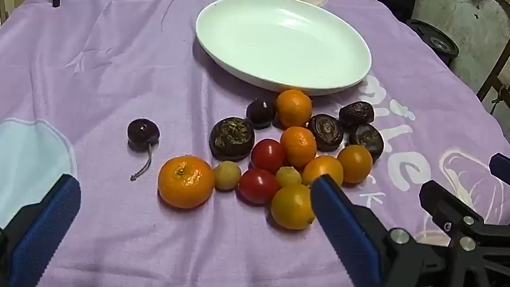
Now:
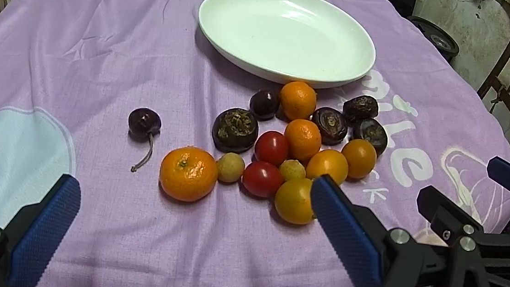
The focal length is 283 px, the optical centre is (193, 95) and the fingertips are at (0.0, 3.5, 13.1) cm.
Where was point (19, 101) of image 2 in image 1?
[22, 112]
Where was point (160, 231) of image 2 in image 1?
[159, 238]
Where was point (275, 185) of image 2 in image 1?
[271, 192]
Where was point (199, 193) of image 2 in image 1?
[197, 200]
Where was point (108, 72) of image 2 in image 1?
[107, 83]
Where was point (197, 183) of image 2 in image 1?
[194, 191]
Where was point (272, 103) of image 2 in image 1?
[268, 111]
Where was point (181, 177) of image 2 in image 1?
[179, 185]
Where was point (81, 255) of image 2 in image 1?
[83, 261]
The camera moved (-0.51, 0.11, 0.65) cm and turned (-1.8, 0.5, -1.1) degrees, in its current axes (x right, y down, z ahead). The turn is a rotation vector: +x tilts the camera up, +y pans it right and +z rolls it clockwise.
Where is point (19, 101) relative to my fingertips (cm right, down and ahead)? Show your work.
Same point in image 1: (22, 112)
Lens distortion: too large to triangulate
Depth ≈ 28.4 cm
Right of the camera ≈ -20.2 cm
Down from the camera ≈ 0.7 cm
From the fingertips = (right, down, depth) - fingertips = (-20.2, 0.7, 28.4) - (0.0, 3.5, 13.1) = (-20.2, -2.8, 15.3) cm
Between the fingers? no
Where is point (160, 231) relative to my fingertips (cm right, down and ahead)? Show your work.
Same point in image 1: (159, 238)
Lens distortion: too large to triangulate
Depth ≈ 19.2 cm
Right of the camera ≈ -2.5 cm
Down from the camera ≈ 10.1 cm
From the fingertips = (right, down, depth) - fingertips = (-2.5, 10.1, 19.2) - (0.0, 3.5, 13.1) = (-2.5, 6.6, 6.1) cm
Between the fingers? no
